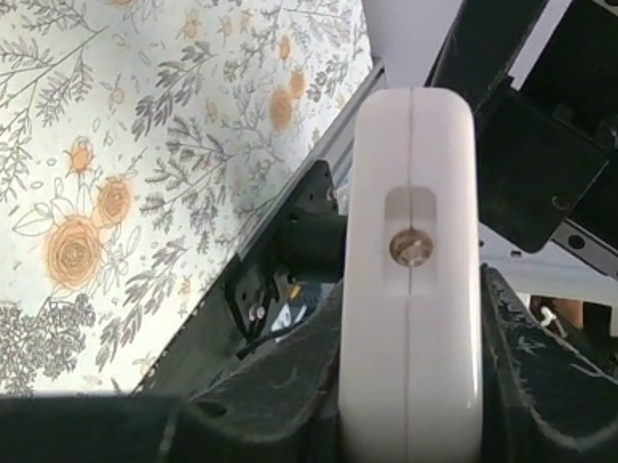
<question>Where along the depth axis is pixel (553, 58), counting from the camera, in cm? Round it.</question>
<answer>20 centimetres or so.</answer>
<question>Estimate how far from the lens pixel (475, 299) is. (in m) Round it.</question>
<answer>Around 0.08 metres.</answer>
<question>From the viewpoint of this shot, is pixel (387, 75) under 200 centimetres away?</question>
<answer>Yes.</answer>
